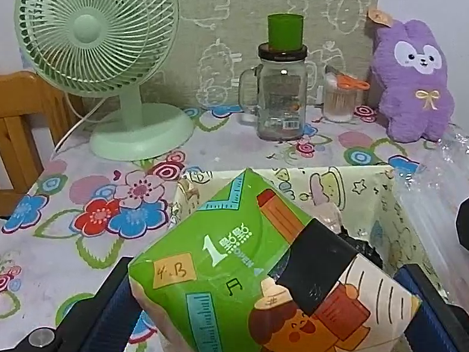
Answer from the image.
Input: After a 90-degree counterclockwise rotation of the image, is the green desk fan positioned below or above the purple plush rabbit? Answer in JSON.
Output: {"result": "below"}
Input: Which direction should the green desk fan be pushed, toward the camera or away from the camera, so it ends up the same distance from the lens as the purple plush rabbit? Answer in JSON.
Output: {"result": "away from the camera"}
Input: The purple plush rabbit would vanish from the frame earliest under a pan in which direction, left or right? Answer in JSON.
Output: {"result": "left"}
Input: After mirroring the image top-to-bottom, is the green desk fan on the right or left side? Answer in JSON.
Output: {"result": "left"}
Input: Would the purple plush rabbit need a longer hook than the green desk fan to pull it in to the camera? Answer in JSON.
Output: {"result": "yes"}
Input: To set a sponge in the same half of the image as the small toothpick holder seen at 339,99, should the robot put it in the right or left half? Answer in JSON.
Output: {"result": "right"}
